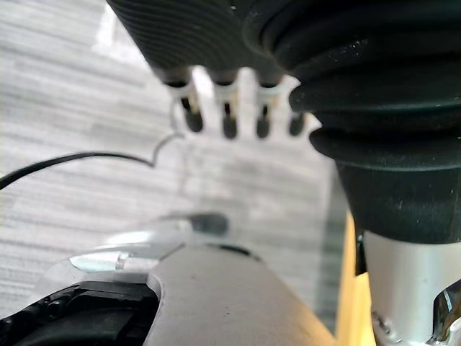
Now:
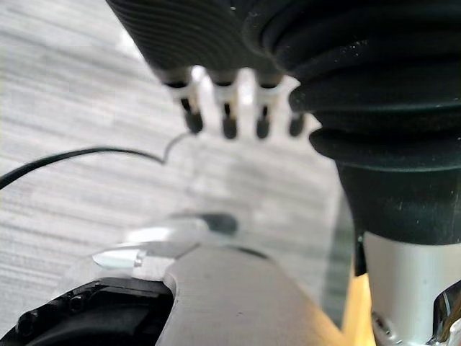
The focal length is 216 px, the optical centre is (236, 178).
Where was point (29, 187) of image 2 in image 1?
[11, 197]
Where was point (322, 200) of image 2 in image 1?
[311, 193]
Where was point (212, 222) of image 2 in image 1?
[202, 222]
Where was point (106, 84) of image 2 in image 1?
[84, 87]
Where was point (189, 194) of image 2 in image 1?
[177, 196]
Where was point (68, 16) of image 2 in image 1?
[40, 19]
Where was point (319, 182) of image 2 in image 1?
[308, 175]
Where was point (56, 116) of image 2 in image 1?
[34, 123]
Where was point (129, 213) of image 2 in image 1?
[116, 219]
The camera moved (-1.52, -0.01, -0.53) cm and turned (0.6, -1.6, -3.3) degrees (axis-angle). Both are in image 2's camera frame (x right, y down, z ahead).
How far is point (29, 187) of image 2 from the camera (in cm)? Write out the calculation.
Match in image 1: (11, 197)
Lens distortion: small
With the camera's turn undone = (11, 197) rotated by (-0.6, 1.6, 3.3) degrees = (22, 186)
Shift in x = 22 - 29 = -7 px, too small to triangulate
Estimated depth ~ 49.7 cm
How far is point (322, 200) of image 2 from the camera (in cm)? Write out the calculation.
Match in image 1: (311, 193)
Lens distortion: small
With the camera's turn undone = (311, 193) rotated by (-0.6, 1.6, 3.3) degrees = (317, 200)
Shift in x = 317 - 322 = -5 px, too small to triangulate
Estimated depth ~ 63.9 cm
